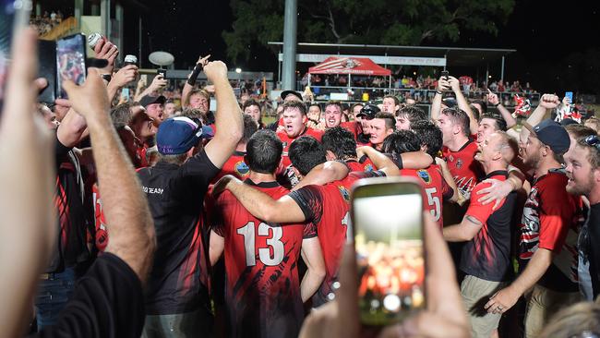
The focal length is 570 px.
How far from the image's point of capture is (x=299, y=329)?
4.10 meters

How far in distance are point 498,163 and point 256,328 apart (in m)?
2.52

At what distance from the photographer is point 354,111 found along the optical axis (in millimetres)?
11430

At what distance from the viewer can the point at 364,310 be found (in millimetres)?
1027

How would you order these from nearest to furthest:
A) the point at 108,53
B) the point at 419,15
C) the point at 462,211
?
the point at 108,53
the point at 462,211
the point at 419,15

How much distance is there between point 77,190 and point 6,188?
3504mm

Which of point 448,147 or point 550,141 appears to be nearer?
point 550,141

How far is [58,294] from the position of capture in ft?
13.2

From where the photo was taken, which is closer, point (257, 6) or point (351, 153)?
point (351, 153)

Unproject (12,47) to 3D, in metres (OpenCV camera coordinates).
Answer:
(-0.51, -0.22, 1.02)

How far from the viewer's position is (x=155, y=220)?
3.65 metres

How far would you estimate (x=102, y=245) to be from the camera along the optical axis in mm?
4262

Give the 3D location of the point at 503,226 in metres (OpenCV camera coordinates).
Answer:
(1.82, 0.52, 5.13)

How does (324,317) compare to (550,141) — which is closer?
(324,317)

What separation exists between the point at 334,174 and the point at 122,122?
2954 mm

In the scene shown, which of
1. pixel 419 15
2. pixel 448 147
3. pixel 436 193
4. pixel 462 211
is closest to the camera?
pixel 436 193

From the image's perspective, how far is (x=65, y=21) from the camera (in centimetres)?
3120

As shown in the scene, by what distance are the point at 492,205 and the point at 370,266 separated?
3.92 metres

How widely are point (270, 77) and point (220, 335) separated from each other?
3195 cm

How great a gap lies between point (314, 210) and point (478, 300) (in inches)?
82.7

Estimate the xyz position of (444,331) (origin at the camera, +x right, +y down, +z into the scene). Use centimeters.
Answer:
(25, 28, 98)

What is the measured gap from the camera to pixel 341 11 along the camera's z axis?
40.6 meters

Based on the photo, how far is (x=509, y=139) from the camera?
5.09 m
